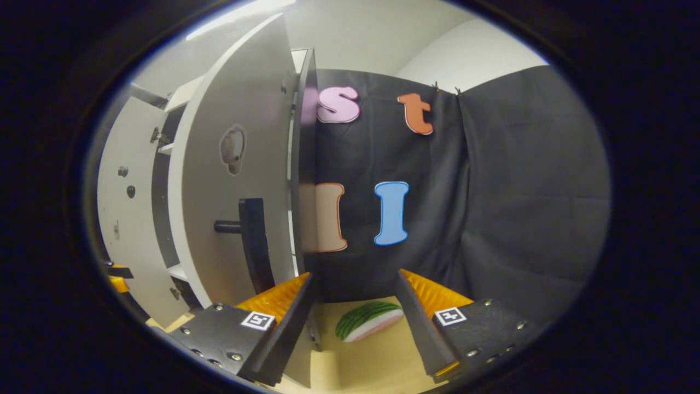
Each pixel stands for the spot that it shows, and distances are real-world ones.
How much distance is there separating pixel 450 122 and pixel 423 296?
3.382 feet

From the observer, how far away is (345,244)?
696mm

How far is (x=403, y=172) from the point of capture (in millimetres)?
724

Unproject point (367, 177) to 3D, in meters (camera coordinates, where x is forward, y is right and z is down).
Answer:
(0.698, 0.067, -0.109)

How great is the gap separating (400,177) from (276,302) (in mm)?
713

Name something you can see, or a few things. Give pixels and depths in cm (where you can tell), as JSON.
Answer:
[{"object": "watermelon slice toy", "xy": [367, 320], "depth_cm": 47.8}, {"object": "dark handle", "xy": [253, 241]}, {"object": "black cloth wall", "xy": [493, 208], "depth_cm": 62.9}]

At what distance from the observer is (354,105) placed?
0.679m

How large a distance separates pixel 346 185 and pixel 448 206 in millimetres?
503

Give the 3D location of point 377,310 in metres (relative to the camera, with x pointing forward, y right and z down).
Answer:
(0.536, 0.102, 0.467)

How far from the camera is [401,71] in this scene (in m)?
1.580

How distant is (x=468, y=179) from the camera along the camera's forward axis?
2.543 feet

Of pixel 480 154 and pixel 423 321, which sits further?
pixel 480 154

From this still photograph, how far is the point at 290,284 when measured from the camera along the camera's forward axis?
11.6 cm

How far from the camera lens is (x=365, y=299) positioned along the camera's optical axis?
72.9 centimetres

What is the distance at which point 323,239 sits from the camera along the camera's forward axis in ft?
2.228

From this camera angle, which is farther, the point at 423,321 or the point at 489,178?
the point at 489,178

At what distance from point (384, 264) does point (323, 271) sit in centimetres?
27.3

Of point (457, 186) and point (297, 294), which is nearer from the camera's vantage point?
point (297, 294)
